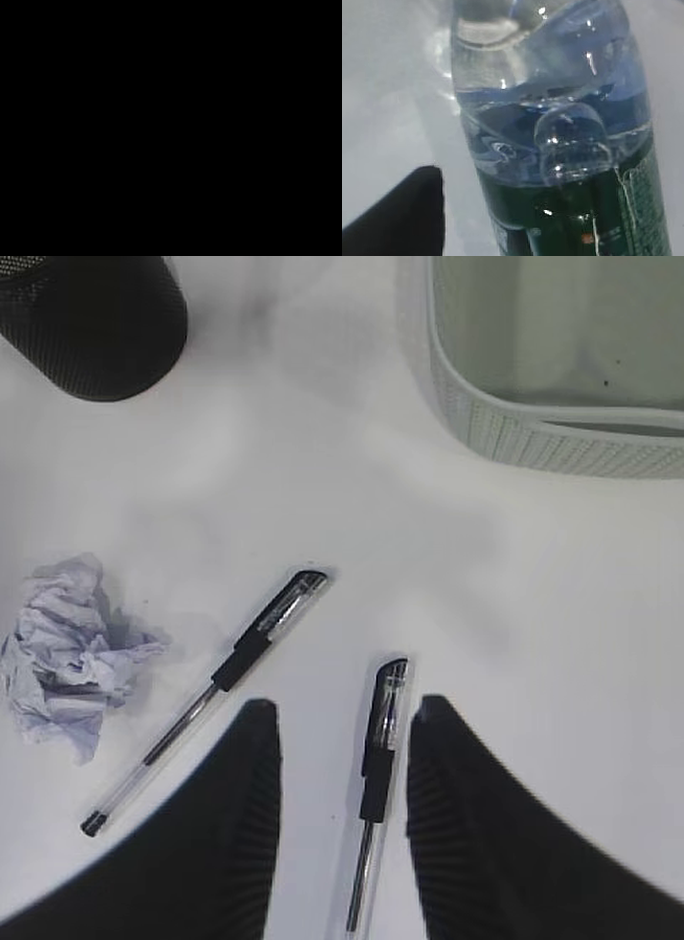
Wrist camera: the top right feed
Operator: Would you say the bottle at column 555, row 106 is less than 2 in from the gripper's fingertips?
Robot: Yes
